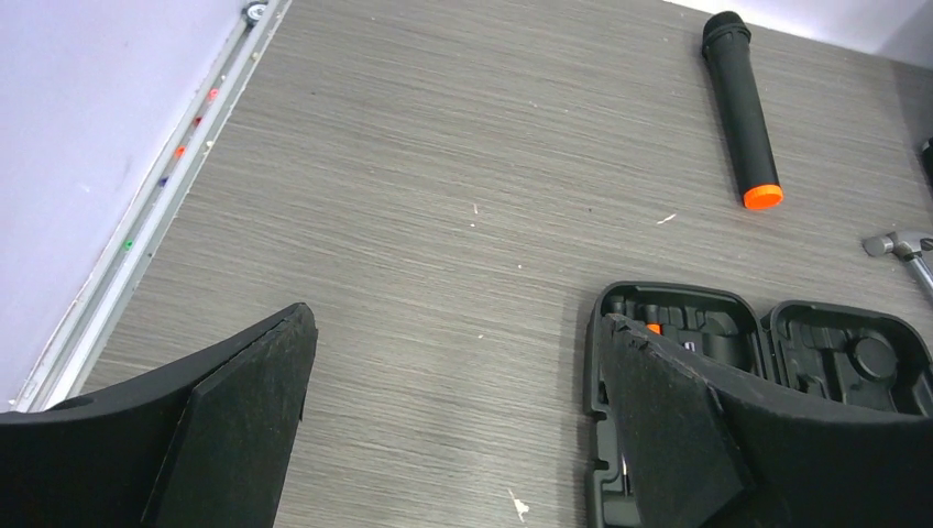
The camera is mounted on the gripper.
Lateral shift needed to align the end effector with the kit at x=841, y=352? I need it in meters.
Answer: 0.324 meters right
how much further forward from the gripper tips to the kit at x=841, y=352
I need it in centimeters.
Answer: 11.8 centimeters
